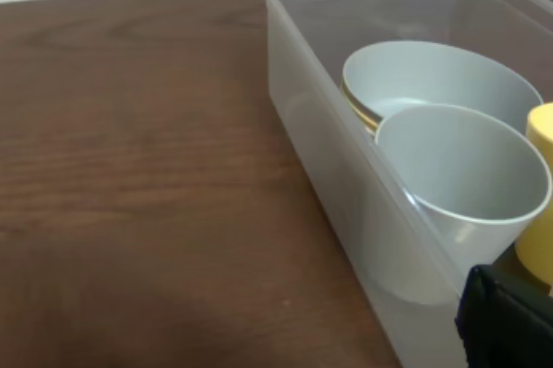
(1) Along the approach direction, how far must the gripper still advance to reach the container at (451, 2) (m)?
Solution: That'd be 0.335 m.
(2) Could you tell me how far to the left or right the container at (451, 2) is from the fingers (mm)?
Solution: 197 mm right.
